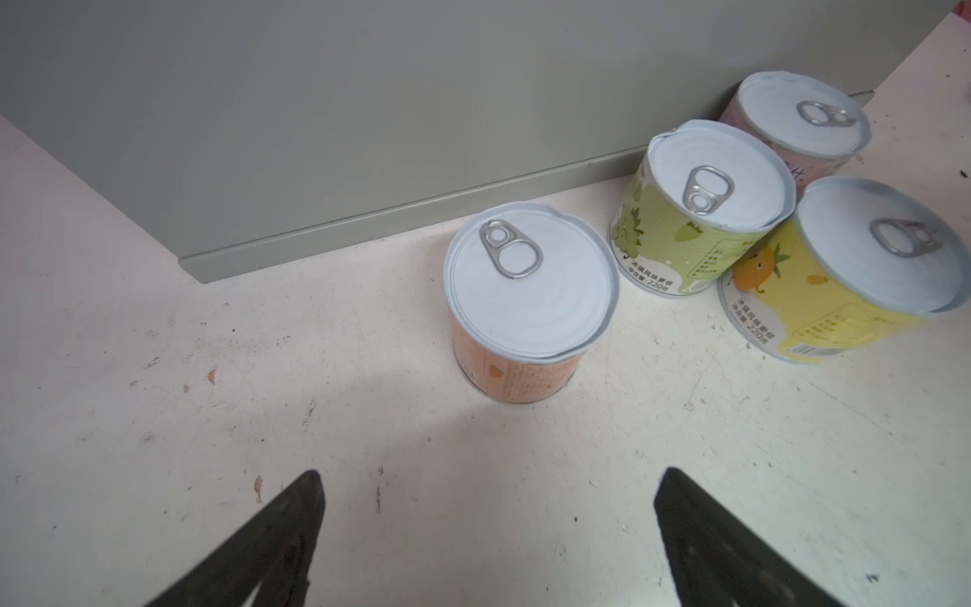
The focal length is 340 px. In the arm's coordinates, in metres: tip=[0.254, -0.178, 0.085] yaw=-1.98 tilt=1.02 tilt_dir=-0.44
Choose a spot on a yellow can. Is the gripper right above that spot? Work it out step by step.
Yellow can: at (865, 266)
Spot straight below the gripper: (477, 506)
Offset right in the image ≈ 0.172 m
Offset up in the image ≈ 0.083 m
Image right, in the arm's axes = (cos(yaw), sin(yaw)) = (cos(-1.98), sin(-1.98)) = (-0.398, -0.917)
Image up, in the arm's axes = (-sin(yaw), cos(yaw)) = (0.917, -0.398)
Move = offset right * image right + offset up * image up = 0.172 * (-0.398, -0.917) + 0.083 * (0.917, -0.398) = (0.008, -0.191) m
Goal = tip + move = (0.254, -0.178) + (0.008, -0.191) = (0.262, -0.369) m
Distance to move = sqrt(0.008^2 + (-0.191)^2) = 0.191 m
Lined up (within 0.02 m)? 0.191 >= 0.02, so no
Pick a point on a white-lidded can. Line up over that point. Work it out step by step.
White-lidded can: at (531, 272)
Spot straight below the gripper: (477, 506)
Offset right in the image ≈ 0.020 m
Offset up in the image ≈ 0.079 m
Image right, in the arm's axes = (cos(yaw), sin(yaw)) = (cos(-1.98), sin(-1.98)) = (-0.398, -0.917)
Image up, in the arm's axes = (-sin(yaw), cos(yaw)) = (0.917, -0.398)
Move = offset right * image right + offset up * image up = 0.020 * (-0.398, -0.917) + 0.079 * (0.917, -0.398) = (0.064, -0.050) m
Goal = tip + move = (0.254, -0.178) + (0.064, -0.050) = (0.318, -0.228) m
Distance to move = sqrt(0.064^2 + (-0.050)^2) = 0.081 m
Lined up before moving (within 0.02 m)? 0.081 >= 0.02, so no
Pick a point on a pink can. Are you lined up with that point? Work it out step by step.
Pink can: at (807, 121)
Spot straight below the gripper: (477, 506)
Offset right in the image ≈ 0.192 m
Offset up in the image ≈ 0.181 m
Image right, in the arm's axes = (cos(yaw), sin(yaw)) = (cos(-1.98), sin(-1.98)) = (-0.398, -0.917)
Image up, in the arm's axes = (-sin(yaw), cos(yaw)) = (0.917, -0.398)
Move = offset right * image right + offset up * image up = 0.192 * (-0.398, -0.917) + 0.181 * (0.917, -0.398) = (0.090, -0.248) m
Goal = tip + move = (0.254, -0.178) + (0.090, -0.248) = (0.344, -0.426) m
Distance to move = sqrt(0.090^2 + (-0.248)^2) = 0.264 m
Lined up (within 0.02 m)? 0.264 >= 0.02, so no
